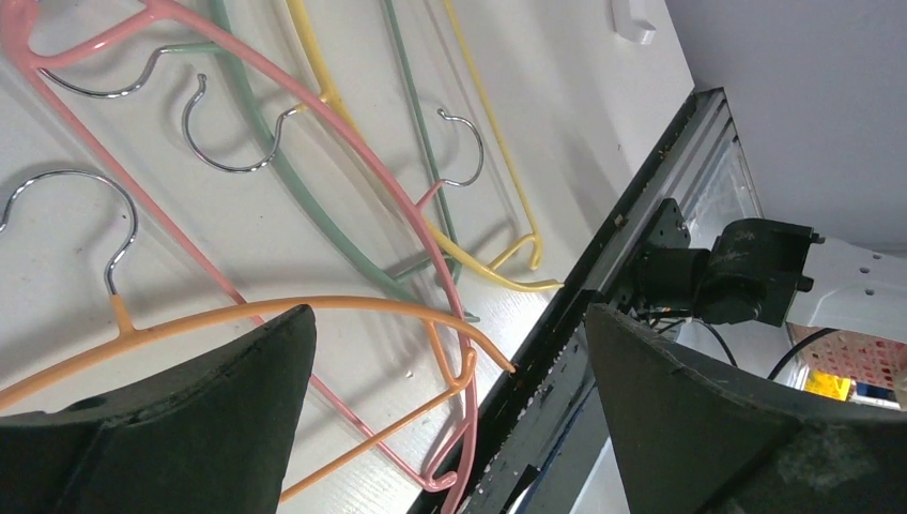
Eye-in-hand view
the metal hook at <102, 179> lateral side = Left
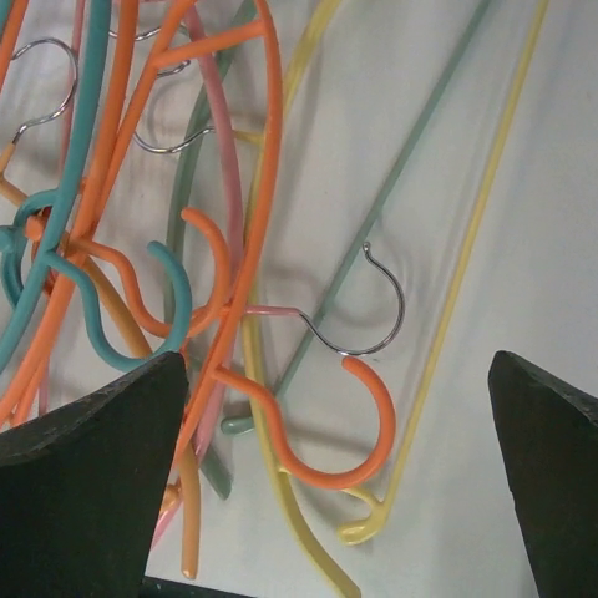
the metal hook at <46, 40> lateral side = Left
